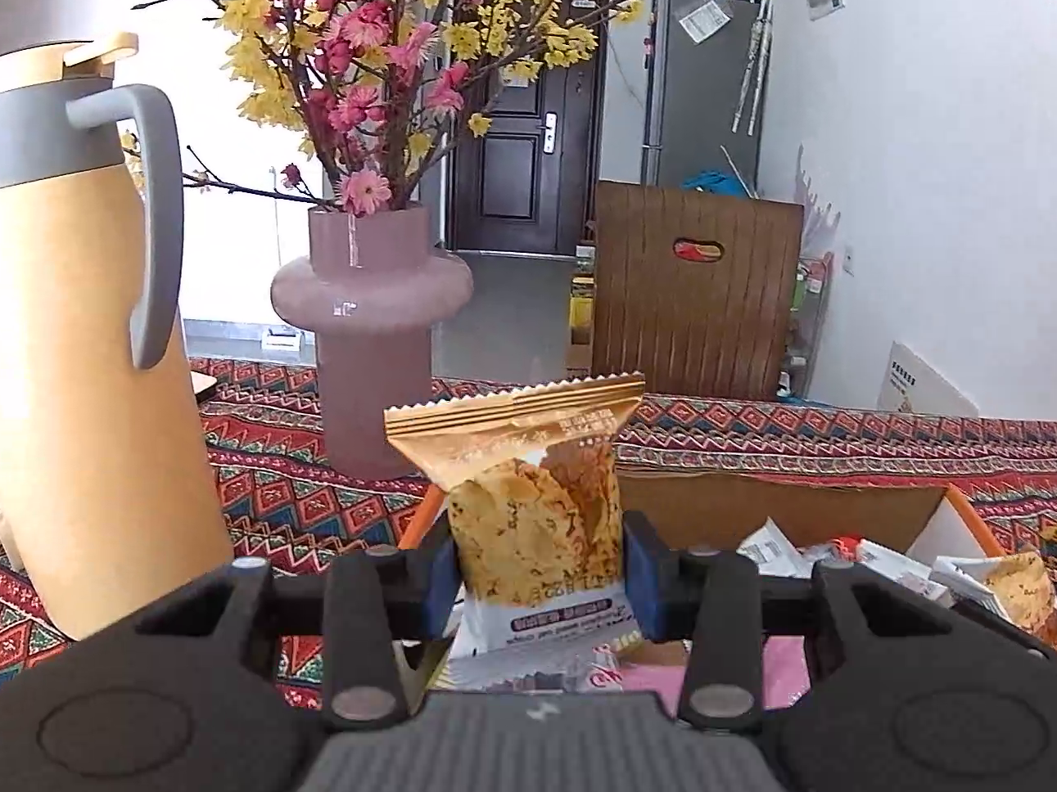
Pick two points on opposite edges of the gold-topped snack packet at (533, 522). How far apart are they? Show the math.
Physical span ≈ 6.0 cm
Opposite edges: (511, 390), (553, 635)
Apparent span = sqrt((553 - 511)^2 + (635 - 390)^2) = 249 px
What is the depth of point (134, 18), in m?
2.169
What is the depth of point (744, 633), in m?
0.074
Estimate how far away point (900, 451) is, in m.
0.525
